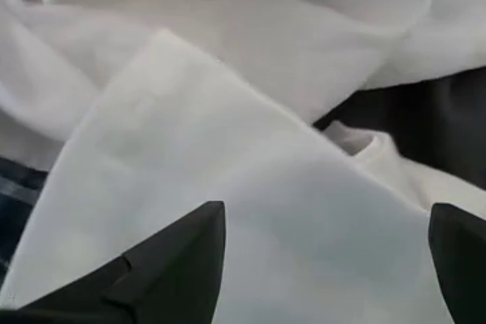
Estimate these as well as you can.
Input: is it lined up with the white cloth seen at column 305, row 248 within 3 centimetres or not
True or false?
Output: True.
